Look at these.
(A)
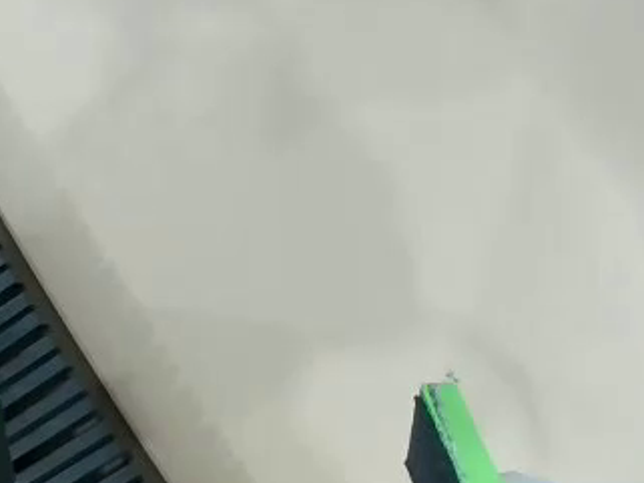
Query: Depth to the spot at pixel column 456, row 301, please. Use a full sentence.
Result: From the lens, the spot at pixel column 456, row 301 is about 24.5 cm away.
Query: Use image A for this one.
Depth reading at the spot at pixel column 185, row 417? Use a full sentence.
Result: The depth of the spot at pixel column 185, row 417 is 23.7 cm.
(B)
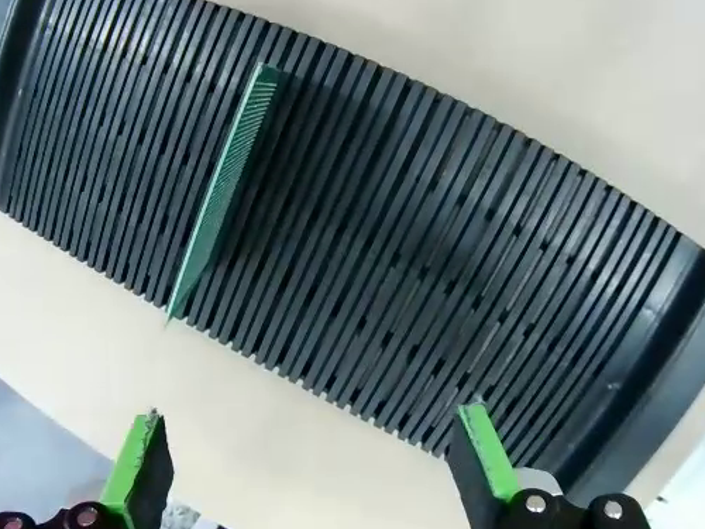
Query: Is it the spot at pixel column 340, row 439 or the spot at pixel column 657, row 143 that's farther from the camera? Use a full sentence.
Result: Comparing the spot at pixel column 340, row 439 with the spot at pixel column 657, row 143, the object at greater depth is the spot at pixel column 340, row 439.
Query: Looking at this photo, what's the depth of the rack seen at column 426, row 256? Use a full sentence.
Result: The range from the camera to the rack seen at column 426, row 256 is 25.9 cm.
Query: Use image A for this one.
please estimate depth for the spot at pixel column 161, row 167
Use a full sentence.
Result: The distance from the camera to the spot at pixel column 161, row 167 is 24.3 cm.
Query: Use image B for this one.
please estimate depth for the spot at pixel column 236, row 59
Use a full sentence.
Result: The spot at pixel column 236, row 59 is at a depth of 25.3 cm.
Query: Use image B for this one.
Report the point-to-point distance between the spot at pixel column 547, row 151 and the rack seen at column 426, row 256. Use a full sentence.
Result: The 3D distance between the spot at pixel column 547, row 151 and the rack seen at column 426, row 256 comes to 8.1 cm.
